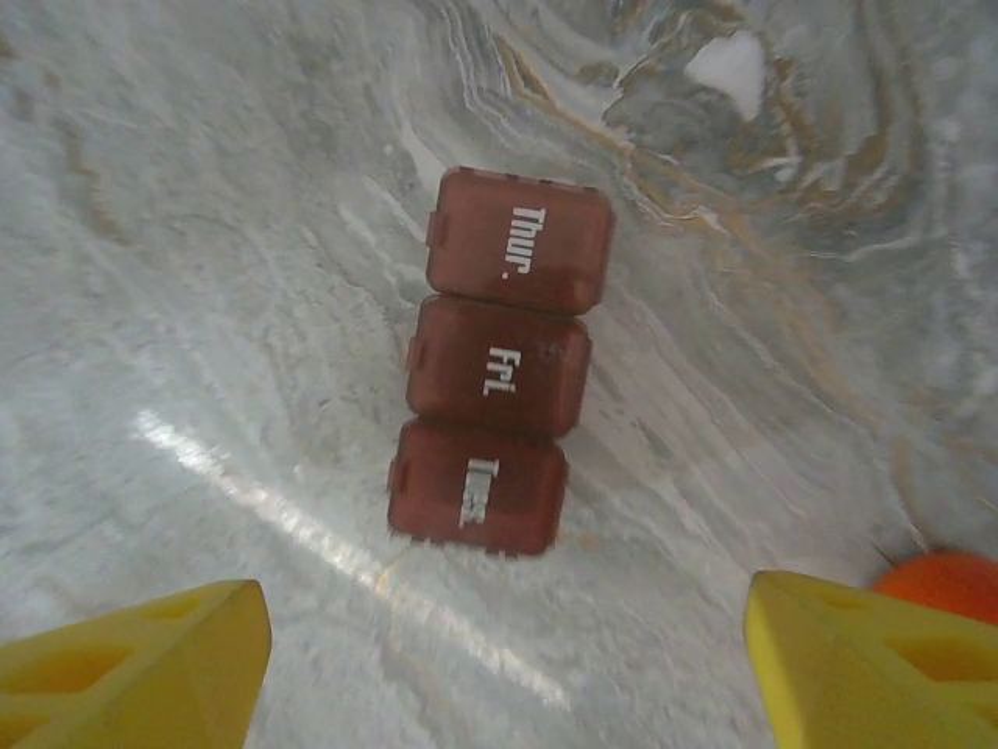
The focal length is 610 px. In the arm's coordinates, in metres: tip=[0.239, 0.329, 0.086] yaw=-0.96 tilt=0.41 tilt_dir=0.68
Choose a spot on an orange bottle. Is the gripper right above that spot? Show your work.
Orange bottle: at (944, 585)
Where the gripper would land: (512, 522)
Offset right in the picture ≈ 0.106 m
Offset up in the picture ≈ -0.019 m
Picture right, in the arm's axes = (cos(yaw), sin(yaw)) = (cos(-0.96), sin(-0.96)) = (0.574, -0.819)
Picture up, in the arm's axes = (-sin(yaw), cos(yaw)) = (0.819, 0.574)
Move = offset right · picture right + offset up · picture up = 0.106 · (0.574, -0.819) + (-0.019) · (0.819, 0.574) = (0.045, -0.098) m
Goal = tip + move = (0.239, 0.329) + (0.045, -0.098) = (0.284, 0.231) m
Distance to move = √(0.045² + (-0.098)²) = 0.108 m
Lined up (within 0.02 m)? 0.108 ≥ 0.02, so no
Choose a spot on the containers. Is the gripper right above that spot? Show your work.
Containers: at (496, 403)
Where the gripper would land: (512, 522)
Offset right in the picture ≈ -0.003 m
Offset up in the picture ≈ 0.028 m
Picture right, in the arm's axes = (cos(yaw), sin(yaw)) = (cos(-0.96), sin(-0.96)) = (0.574, -0.819)
Picture up, in the arm's axes = (-sin(yaw), cos(yaw)) = (0.819, 0.574)
Move = offset right · picture right + offset up · picture up = -0.003 · (0.574, -0.819) + 0.028 · (0.819, 0.574) = (0.021, 0.019) m
Goal = tip + move = (0.239, 0.329) + (0.021, 0.019) = (0.260, 0.348) m
Distance to move = √(0.021² + 0.019²) = 0.028 m
Lined up (within 0.02 m)? 0.028 ≥ 0.02, so no
